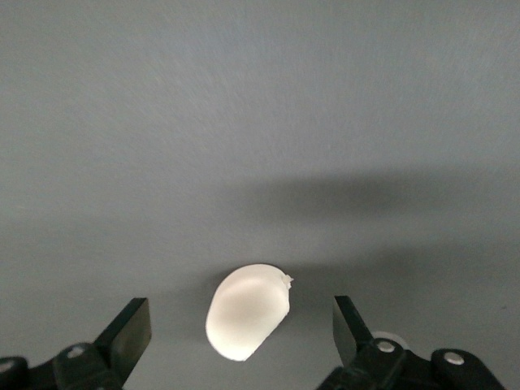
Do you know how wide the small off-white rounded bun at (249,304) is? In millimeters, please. 68
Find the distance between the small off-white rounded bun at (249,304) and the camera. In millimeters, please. 206
